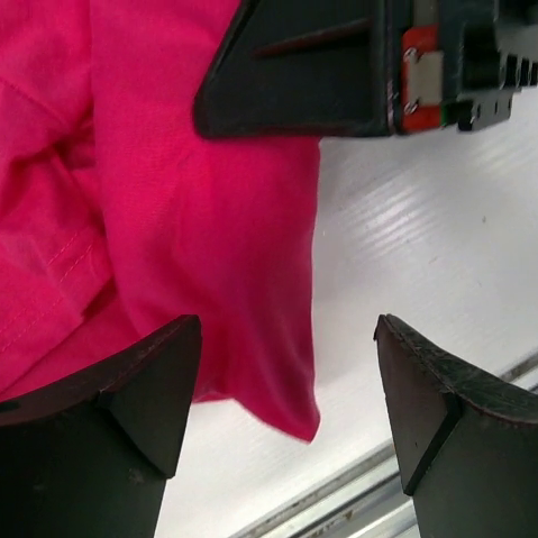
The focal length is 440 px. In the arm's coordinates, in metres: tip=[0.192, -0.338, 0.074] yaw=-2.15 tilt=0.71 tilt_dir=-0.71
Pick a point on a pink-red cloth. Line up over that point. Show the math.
Pink-red cloth: pixel (98, 224)
Going straight down, the gripper lands at: (283, 306)
Offset right in the image ≈ -0.073 m
Offset up in the image ≈ 0.032 m
Image right, in the arm's axes = (cos(yaw), sin(yaw)) = (cos(-2.15), sin(-2.15)) = (-0.547, -0.837)
Image up, in the arm's axes = (-sin(yaw), cos(yaw)) = (0.837, -0.547)
Move = offset right × image right + offset up × image up = -0.073 × (-0.547, -0.837) + 0.032 × (0.837, -0.547) = (0.067, 0.044) m
Goal = tip + move = (0.192, -0.338) + (0.067, 0.044) = (0.259, -0.294) m
Length of the move = √(0.067² + 0.044²) = 0.080 m
Already lined up (within 0.02 m)? 0.080 ≥ 0.02, so no
